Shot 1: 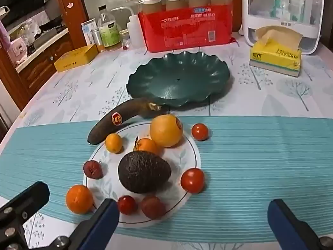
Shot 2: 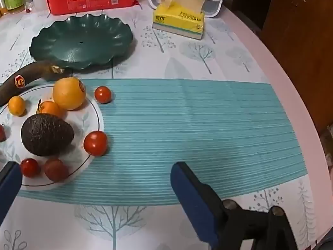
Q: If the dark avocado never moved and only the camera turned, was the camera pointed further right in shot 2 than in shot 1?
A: yes
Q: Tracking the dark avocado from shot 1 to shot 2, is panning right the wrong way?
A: yes
